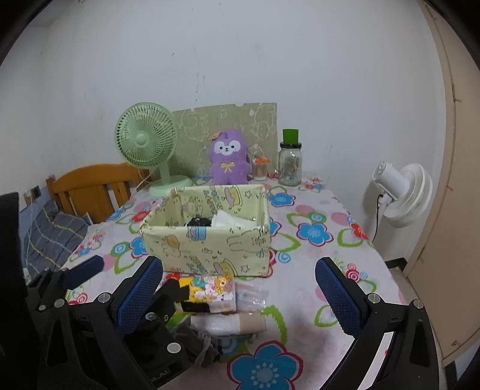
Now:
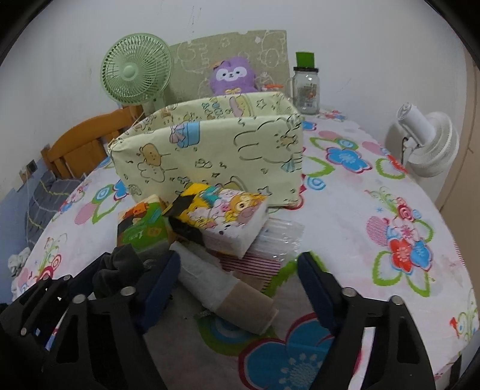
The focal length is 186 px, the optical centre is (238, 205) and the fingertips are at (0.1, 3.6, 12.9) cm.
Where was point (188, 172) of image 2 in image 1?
[196, 254]
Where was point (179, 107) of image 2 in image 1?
[186, 190]
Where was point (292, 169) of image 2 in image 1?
[262, 255]
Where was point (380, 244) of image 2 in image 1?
[324, 300]
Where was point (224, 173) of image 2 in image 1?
[219, 257]
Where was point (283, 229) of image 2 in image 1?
[255, 294]
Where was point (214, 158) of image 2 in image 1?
[213, 248]
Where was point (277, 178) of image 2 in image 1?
[253, 260]
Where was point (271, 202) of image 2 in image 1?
[250, 274]
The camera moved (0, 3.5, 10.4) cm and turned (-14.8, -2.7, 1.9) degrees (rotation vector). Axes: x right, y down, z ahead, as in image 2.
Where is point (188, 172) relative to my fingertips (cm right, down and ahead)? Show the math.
In image 1: (196, 254)
Lens distortion: too large to triangulate
Depth: about 16.7 cm
Right of the camera: about -4.7 cm
Down from the camera: about -3.0 cm
Offset = (right, down, depth) - fingertips = (-4.7, -3.0, 16.7) - (0.1, 3.6, 12.9) = (-4.8, -6.6, 3.8) cm
Between the fingers? no
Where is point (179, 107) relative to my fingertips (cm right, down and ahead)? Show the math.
In image 1: (186, 190)
Lens distortion: too large to triangulate
Depth: about 25.7 cm
Right of the camera: about -9.5 cm
Down from the camera: about -15.8 cm
Offset = (right, down, depth) - fingertips = (-9.5, -15.8, 25.7) - (0.1, 3.6, 12.9) = (-9.6, -19.4, 12.8) cm
Between the fingers? no
